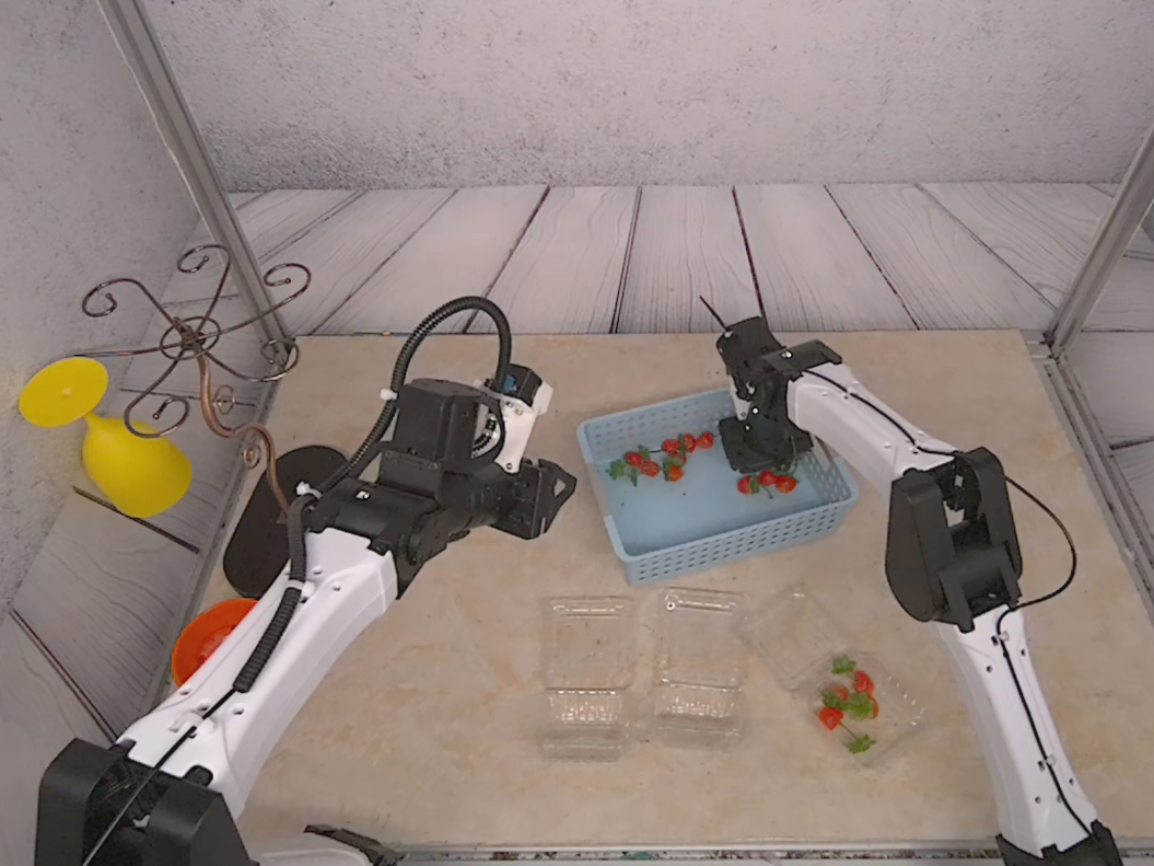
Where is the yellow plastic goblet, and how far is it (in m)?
(136, 464), 0.793 m
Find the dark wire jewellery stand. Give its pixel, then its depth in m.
(197, 332), 0.802 m
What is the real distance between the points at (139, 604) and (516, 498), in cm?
50.6
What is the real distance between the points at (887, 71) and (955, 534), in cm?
57.1
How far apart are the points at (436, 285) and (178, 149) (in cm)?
36.0
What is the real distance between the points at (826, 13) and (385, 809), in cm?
95.6
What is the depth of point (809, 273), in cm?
119.4
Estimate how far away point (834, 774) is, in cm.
83.5
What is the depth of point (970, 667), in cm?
66.0
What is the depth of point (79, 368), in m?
0.761
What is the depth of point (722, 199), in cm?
110.1
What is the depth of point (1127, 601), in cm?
96.2
